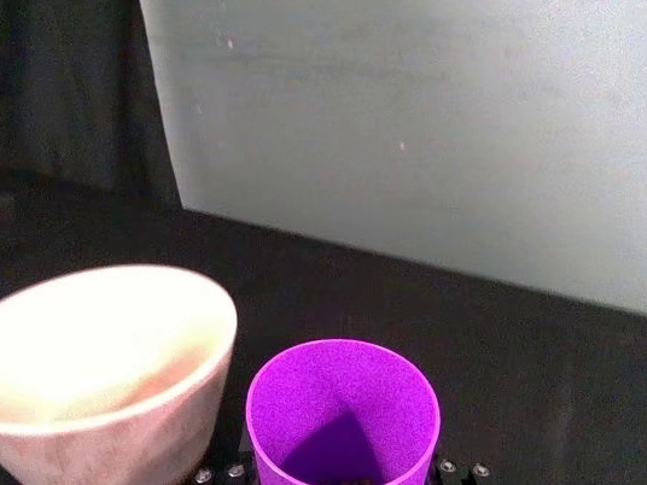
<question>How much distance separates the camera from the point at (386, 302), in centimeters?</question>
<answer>Its depth is about 39.3 centimeters.</answer>
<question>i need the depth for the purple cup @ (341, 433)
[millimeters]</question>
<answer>Depth: 161 millimeters.</answer>
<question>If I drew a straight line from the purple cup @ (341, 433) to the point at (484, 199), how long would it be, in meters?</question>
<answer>Roughly 0.606 meters.</answer>
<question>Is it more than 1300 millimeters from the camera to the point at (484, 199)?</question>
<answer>No</answer>
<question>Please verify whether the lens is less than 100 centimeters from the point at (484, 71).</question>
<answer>Yes</answer>
